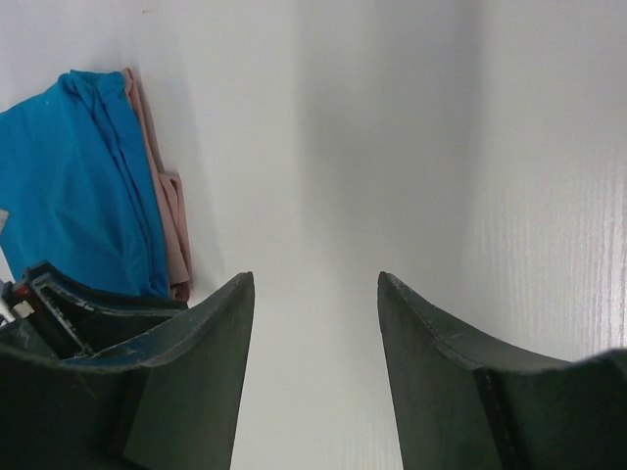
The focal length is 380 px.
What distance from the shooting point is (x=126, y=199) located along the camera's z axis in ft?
1.14

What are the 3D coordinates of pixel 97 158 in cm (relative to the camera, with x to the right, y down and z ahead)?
(-20.8, -7.2, 35.2)

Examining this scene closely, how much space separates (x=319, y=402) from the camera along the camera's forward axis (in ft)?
1.07

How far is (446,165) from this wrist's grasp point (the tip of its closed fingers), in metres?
0.14

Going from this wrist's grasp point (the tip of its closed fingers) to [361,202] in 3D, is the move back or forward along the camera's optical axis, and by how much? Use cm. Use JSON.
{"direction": "forward", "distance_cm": 12.2}

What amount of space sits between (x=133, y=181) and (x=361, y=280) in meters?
0.23

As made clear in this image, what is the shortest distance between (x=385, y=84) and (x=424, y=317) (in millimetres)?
195

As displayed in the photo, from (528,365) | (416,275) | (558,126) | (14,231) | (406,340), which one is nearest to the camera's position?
(528,365)

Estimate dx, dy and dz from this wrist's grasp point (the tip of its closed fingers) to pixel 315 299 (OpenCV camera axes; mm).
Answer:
(-2, 34, 155)

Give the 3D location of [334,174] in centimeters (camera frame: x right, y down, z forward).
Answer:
(1.0, -4.4, 27.7)

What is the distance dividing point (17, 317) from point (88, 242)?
0.14m

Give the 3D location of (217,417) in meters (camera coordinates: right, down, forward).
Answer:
(-0.025, 0.045, 0.093)

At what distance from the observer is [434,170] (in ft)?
0.80

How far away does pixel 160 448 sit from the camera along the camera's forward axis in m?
0.07

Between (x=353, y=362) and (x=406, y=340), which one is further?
(x=353, y=362)

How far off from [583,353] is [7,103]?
661mm

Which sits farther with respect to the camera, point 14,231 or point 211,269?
point 14,231

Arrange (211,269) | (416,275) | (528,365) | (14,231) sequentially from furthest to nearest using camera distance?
1. (14,231)
2. (211,269)
3. (416,275)
4. (528,365)

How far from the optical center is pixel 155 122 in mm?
357

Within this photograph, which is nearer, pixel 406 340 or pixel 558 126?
pixel 406 340

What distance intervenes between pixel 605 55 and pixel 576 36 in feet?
0.06

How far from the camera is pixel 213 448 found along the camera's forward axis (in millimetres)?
89

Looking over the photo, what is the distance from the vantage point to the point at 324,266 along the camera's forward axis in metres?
0.30

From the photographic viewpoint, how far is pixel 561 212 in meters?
0.21

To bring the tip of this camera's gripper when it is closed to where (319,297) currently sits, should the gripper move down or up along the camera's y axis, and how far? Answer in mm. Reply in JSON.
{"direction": "down", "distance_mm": 32}

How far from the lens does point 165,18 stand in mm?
333

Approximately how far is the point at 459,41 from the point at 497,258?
13.1cm
